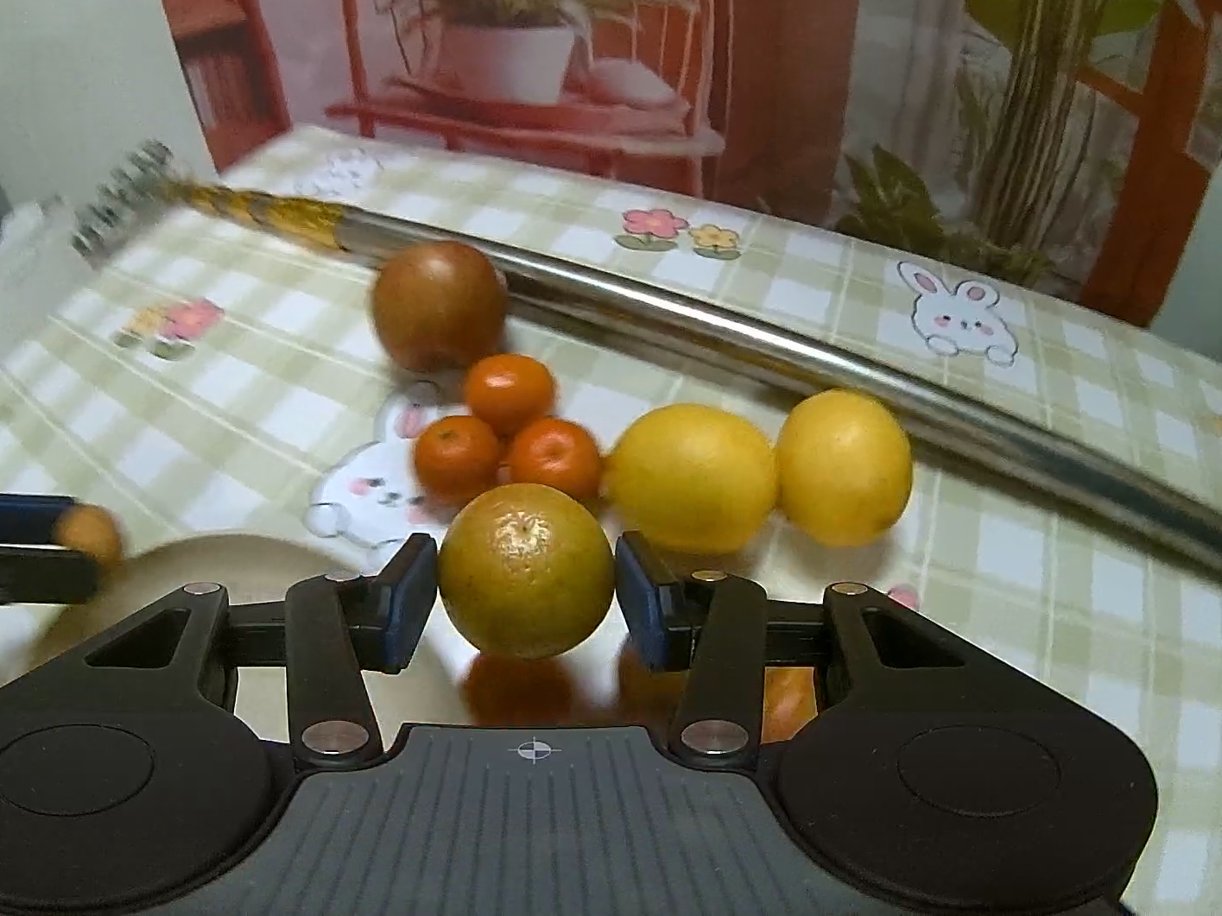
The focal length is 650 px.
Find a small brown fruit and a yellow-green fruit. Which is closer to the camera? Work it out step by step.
Small brown fruit: at (438, 302), depth ≈ 28.2 cm
Yellow-green fruit: at (687, 473), depth ≈ 21.2 cm
Compare the depths: 21.2 < 28.2
Closer: yellow-green fruit
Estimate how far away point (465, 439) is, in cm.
25.1
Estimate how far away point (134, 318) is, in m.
0.386
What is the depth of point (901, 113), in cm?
46.0
